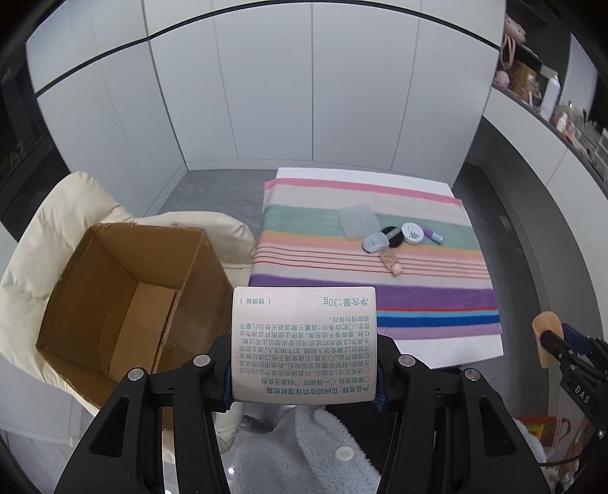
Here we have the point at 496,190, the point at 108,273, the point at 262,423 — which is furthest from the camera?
the point at 496,190

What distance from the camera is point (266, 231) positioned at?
0.516 m

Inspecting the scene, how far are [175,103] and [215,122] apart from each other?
30.8cm

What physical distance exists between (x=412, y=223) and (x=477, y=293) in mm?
231

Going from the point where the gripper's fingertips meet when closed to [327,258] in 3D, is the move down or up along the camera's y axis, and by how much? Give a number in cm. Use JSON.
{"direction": "up", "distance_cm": 3.3}

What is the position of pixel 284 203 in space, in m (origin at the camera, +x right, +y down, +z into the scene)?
(-0.044, -0.135, 0.571)

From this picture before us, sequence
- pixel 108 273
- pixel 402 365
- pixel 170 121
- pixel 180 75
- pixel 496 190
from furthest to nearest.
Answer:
pixel 496 190 → pixel 170 121 → pixel 180 75 → pixel 108 273 → pixel 402 365

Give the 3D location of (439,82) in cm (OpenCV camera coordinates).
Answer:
(65.9, -84.0, 74.0)

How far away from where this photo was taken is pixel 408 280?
0.446 meters

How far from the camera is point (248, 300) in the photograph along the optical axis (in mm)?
80

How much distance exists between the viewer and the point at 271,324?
0.254 feet

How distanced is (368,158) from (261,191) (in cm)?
64.5

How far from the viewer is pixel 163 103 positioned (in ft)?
3.305

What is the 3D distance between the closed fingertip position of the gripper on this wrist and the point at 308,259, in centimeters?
34.9

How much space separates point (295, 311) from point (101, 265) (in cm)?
51.2

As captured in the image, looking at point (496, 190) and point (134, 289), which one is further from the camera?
point (496, 190)

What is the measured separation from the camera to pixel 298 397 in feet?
0.229

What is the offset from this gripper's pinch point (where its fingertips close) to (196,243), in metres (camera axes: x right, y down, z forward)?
(-0.159, -0.056, 0.194)

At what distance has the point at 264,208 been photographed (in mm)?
583

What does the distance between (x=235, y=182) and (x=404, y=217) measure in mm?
1106

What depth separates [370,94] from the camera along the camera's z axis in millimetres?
902

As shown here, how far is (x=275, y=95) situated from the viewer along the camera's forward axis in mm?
981

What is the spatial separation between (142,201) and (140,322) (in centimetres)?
96.9

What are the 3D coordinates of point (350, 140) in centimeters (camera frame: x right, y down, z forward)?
(26.0, -63.8, 115.1)

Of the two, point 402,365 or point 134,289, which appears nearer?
point 402,365

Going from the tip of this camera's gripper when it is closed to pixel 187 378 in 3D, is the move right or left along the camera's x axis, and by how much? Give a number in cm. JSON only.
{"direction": "left", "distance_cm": 3.8}

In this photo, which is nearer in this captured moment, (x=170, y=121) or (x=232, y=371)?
(x=232, y=371)
